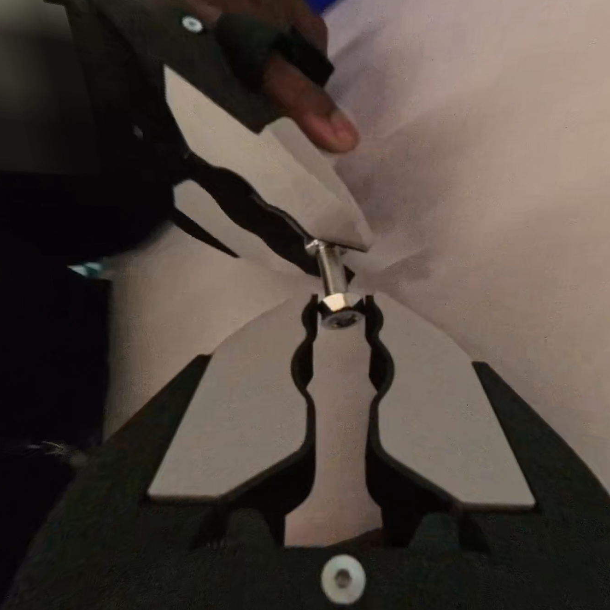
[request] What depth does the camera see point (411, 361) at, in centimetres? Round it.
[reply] About 9 cm from the camera.
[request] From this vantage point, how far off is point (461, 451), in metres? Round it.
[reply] 0.07 m, roughly.
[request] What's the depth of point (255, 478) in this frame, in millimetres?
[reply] The camera is 65 mm from point (255, 478).
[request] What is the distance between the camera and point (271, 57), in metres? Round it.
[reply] It's about 0.14 m away.
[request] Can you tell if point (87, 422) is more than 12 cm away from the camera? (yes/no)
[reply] yes
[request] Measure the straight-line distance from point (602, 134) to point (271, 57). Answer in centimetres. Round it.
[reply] About 13 cm.
